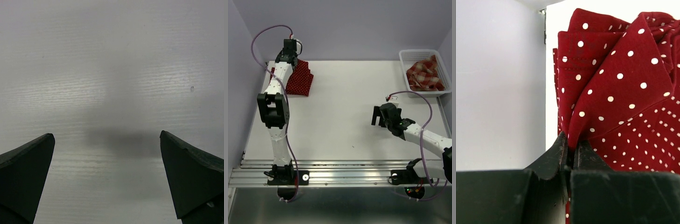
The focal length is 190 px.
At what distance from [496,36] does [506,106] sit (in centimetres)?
13.0

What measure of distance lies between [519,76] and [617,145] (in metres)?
0.256

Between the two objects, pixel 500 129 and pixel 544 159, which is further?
pixel 500 129

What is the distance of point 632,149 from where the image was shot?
244 mm

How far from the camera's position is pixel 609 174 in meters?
0.033

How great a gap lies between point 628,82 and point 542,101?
321 mm

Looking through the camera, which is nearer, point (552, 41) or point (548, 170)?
point (548, 170)

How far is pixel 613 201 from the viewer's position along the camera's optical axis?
0.030 m

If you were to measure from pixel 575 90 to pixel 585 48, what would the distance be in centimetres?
2.6

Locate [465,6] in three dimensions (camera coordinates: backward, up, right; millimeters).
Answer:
(-306, 165, -160)

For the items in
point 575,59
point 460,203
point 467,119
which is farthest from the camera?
point 467,119

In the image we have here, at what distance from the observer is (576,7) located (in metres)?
0.342

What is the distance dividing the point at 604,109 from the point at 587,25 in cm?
5.5

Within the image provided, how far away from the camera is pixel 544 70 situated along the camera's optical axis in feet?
1.354

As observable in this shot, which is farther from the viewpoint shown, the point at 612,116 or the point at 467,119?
the point at 467,119

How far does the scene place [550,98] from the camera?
391 mm

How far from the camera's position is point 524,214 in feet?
0.115

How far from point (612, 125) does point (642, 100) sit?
2.5 cm

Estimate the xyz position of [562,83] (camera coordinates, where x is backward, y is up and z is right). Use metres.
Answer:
(-0.120, 0.018, -0.003)

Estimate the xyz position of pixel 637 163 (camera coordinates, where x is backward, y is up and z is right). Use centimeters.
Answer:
(-24.5, -7.0, 9.4)

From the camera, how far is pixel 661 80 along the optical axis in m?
0.107

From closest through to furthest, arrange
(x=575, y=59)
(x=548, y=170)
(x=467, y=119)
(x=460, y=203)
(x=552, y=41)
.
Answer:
(x=460, y=203) < (x=548, y=170) < (x=575, y=59) < (x=467, y=119) < (x=552, y=41)

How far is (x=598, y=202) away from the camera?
0.099 ft
